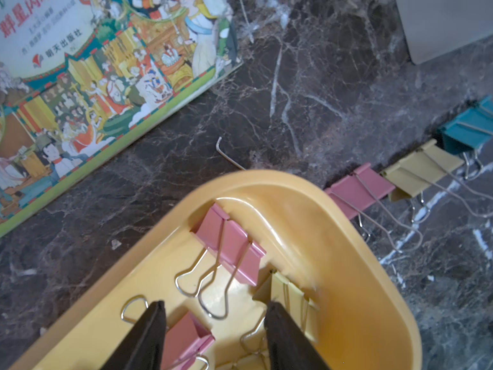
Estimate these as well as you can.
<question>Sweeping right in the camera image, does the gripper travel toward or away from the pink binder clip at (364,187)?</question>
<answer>toward</answer>
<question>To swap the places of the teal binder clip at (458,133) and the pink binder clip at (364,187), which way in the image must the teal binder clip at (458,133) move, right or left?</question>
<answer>left</answer>
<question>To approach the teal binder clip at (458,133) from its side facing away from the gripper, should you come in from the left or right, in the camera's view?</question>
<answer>right</answer>
